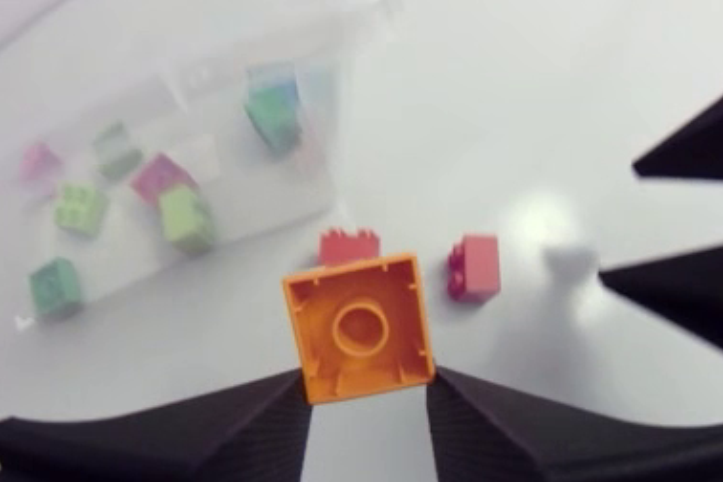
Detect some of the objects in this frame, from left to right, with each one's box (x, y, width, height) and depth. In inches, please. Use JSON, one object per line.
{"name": "pink toy block", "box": [21, 143, 40, 41], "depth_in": 5.3}
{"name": "teal toy block", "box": [31, 258, 51, 60], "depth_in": 8.7}
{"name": "teal toy block", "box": [245, 86, 57, 69], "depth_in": 5.7}
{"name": "red toy block", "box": [319, 230, 62, 36], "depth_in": 8.9}
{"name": "red toy block", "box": [448, 235, 53, 67], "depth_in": 8.8}

